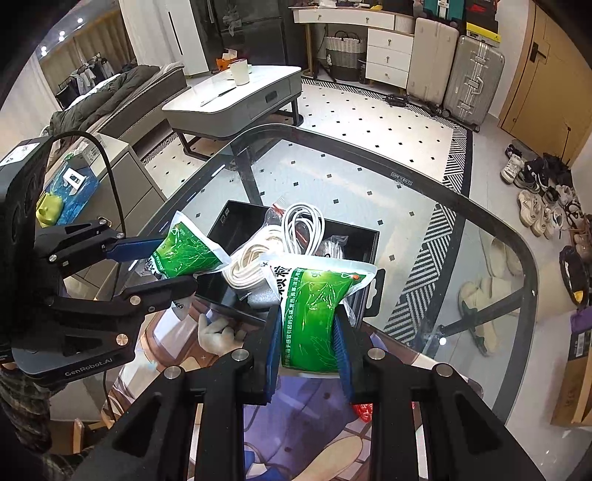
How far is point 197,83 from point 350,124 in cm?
219.3

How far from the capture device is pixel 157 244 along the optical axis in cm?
15.2

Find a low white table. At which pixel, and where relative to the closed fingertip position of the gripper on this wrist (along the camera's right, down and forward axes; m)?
[236, 100], offset (-0.283, -0.663, 0.593)

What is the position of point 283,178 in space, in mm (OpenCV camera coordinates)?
(-44, -144, 402)

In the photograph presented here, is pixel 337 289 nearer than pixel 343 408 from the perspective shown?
Yes

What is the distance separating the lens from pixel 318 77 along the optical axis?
1571mm

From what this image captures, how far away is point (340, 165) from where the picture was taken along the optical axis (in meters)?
0.404

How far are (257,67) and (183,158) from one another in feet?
2.324

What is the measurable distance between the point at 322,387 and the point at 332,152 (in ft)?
1.307

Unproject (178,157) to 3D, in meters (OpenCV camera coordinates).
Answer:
(-0.798, -0.616, 1.149)

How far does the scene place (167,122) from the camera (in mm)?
1298

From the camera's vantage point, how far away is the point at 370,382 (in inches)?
2.71

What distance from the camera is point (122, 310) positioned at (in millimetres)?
93

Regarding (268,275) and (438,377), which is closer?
(438,377)

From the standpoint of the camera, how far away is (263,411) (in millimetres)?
207

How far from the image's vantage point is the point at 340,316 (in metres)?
0.106

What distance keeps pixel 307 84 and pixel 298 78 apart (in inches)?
30.59
